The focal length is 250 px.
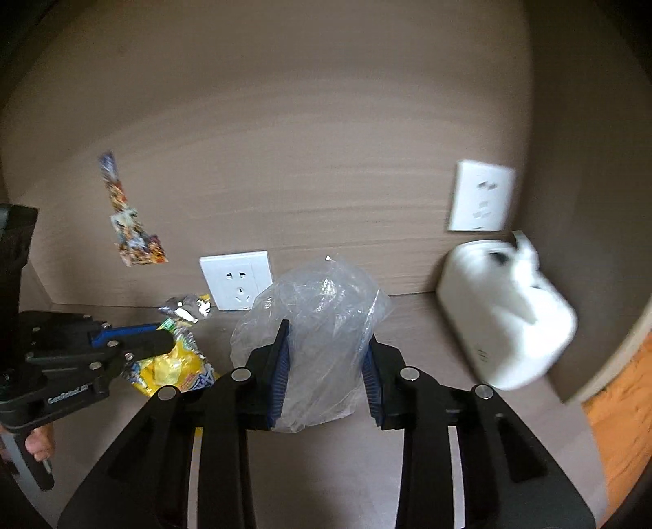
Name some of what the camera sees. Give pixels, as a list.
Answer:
- crumpled clear plastic bag (313, 309)

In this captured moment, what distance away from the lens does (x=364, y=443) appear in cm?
18.4

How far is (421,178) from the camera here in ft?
0.832

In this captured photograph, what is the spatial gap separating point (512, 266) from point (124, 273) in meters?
0.532

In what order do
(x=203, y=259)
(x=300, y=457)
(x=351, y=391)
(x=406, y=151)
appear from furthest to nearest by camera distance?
(x=203, y=259) > (x=406, y=151) > (x=300, y=457) > (x=351, y=391)

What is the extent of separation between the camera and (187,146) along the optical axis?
0.217 metres

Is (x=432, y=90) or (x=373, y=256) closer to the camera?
(x=432, y=90)

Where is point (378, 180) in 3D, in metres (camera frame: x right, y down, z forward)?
(0.056, -0.092, 0.255)

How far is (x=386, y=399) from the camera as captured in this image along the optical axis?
68 mm

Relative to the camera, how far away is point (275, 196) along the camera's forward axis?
0.262 meters

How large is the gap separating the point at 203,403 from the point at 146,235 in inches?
12.16

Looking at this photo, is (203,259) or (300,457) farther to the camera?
(203,259)

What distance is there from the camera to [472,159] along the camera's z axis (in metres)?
0.236

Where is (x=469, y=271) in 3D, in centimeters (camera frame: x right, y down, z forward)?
(15.3, 0.5, 23.6)

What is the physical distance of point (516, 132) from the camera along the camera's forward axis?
0.209 m

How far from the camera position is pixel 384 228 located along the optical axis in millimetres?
290

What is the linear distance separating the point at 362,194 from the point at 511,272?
0.182m

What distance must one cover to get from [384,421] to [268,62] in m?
0.274
